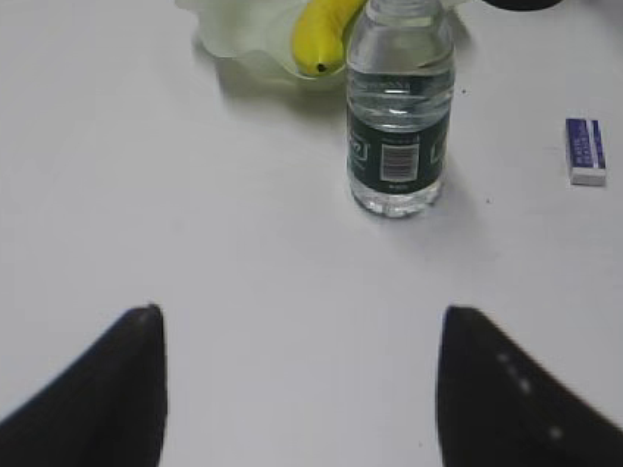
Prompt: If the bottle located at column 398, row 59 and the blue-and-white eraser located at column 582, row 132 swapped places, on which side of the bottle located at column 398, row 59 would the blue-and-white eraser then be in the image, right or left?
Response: left

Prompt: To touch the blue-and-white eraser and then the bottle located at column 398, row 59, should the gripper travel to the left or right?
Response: left

